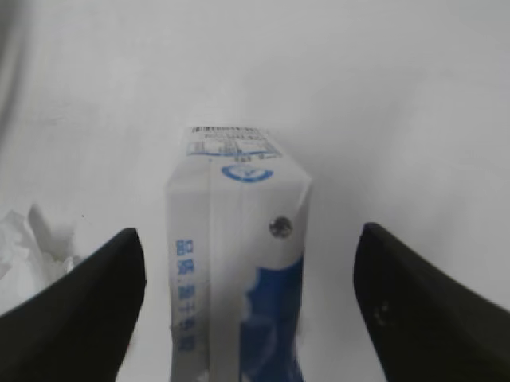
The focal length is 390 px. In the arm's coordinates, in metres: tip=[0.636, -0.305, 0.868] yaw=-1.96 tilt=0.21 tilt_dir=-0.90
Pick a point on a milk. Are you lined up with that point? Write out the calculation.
Milk: pixel (230, 200)
Going straight down, the gripper lands at: (253, 258)
Offset right in the image ≈ -0.008 m
Offset up in the image ≈ 0.025 m
Image right, in the arm's axes = (cos(yaw), sin(yaw)) = (cos(-1.96), sin(-1.96)) = (-0.379, -0.925)
Image up, in the arm's axes = (-sin(yaw), cos(yaw)) = (0.925, -0.379)
Move = offset right * image right + offset up * image up = -0.008 * (-0.379, -0.925) + 0.025 * (0.925, -0.379) = (0.026, -0.002) m
Target = tip + move = (0.636, -0.305) + (0.026, -0.002) = (0.662, -0.307) m
Length of the move = sqrt(0.026^2 + (-0.002)^2) = 0.026 m
Lined up (within 0.02 m)? 0.026 >= 0.02, so no
